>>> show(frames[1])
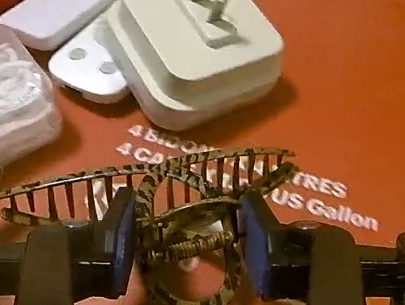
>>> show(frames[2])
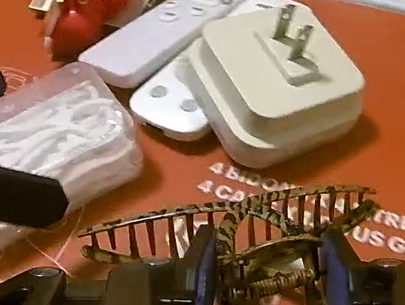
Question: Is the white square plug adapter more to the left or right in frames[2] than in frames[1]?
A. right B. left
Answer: A

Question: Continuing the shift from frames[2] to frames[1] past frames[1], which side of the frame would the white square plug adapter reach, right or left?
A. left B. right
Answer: A

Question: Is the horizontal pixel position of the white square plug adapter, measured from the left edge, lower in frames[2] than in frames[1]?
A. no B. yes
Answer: A

